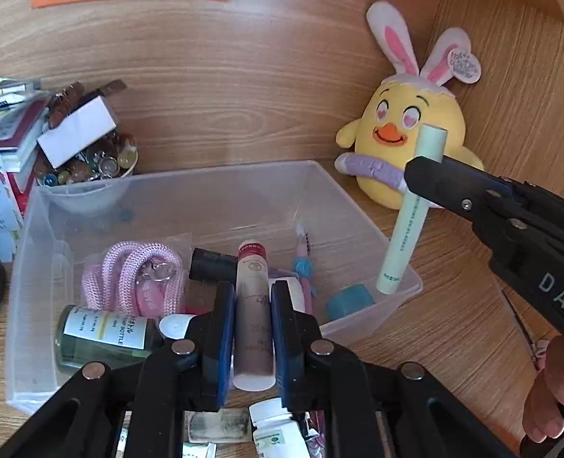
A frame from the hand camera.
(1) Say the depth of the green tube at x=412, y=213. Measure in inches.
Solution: 5.8 in.
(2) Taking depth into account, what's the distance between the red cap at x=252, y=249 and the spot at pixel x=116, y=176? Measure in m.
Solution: 0.176 m.
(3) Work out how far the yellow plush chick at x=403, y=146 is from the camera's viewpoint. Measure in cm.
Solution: 31.4 cm.
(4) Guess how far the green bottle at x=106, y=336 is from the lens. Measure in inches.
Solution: 4.6 in.
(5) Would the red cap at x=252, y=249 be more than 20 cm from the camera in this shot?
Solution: No.
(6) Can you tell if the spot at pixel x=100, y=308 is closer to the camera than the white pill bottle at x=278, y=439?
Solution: No.
